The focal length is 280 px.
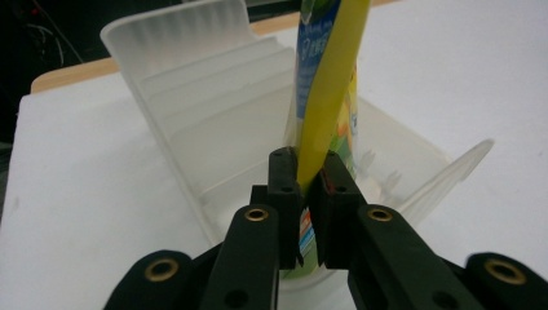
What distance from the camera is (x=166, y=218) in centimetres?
20.1

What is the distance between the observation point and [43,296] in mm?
166

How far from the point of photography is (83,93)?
308 mm

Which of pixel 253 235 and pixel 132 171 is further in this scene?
pixel 132 171

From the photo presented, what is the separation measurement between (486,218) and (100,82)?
0.397 meters

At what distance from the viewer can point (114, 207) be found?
20.8 centimetres

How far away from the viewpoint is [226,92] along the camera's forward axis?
28.3cm

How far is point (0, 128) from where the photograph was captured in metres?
1.072

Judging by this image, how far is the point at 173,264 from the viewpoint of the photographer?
0.197 ft

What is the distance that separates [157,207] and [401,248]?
0.614 feet

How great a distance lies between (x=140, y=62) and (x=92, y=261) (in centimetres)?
15.4

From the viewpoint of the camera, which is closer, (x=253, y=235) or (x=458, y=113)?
(x=253, y=235)

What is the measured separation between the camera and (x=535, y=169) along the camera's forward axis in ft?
0.734

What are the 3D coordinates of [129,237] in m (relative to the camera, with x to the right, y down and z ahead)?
(-0.099, 0.056, 0.192)

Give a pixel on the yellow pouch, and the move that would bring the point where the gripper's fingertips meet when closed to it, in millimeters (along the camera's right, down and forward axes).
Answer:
[330, 83], offset (6, -27, -36)

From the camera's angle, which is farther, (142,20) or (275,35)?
(275,35)

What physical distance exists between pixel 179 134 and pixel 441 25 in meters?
0.406

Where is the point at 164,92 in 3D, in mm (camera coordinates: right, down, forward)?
(-99, -57, 254)
